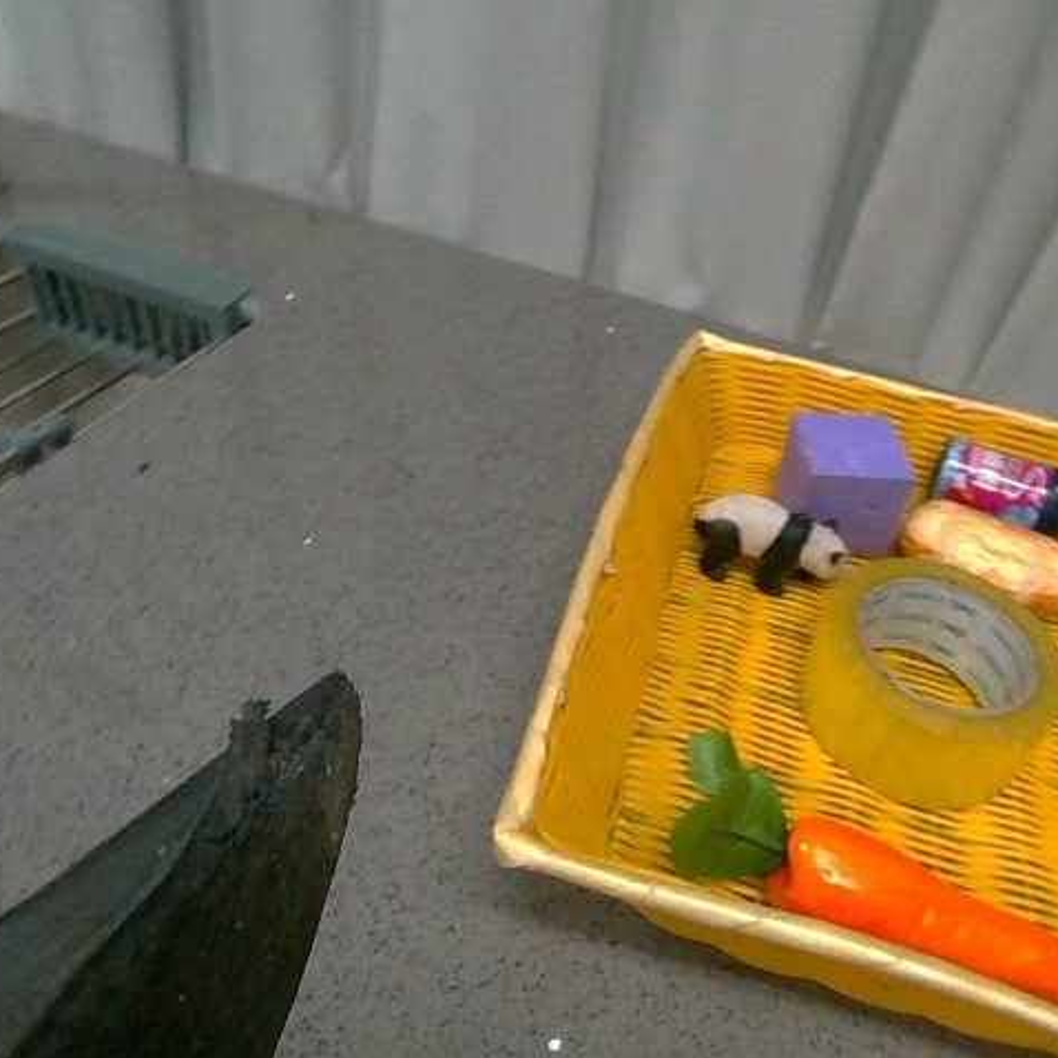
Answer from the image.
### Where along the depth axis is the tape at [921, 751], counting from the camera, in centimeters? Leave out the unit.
36.7

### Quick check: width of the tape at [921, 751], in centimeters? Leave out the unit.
10.3

